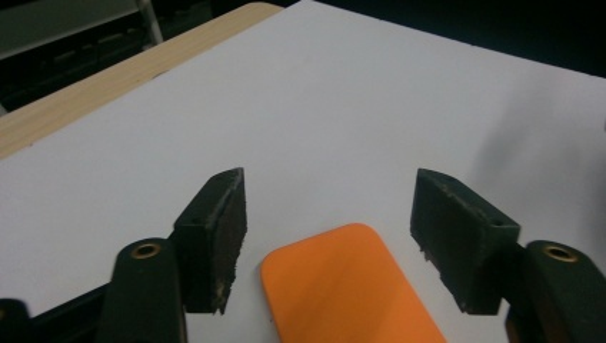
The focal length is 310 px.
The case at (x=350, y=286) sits 16.7 cm from the camera.
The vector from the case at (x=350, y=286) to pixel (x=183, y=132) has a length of 18.6 cm.
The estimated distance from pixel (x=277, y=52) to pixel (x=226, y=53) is 5.8 cm.
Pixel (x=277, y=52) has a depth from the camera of 35.5 cm.
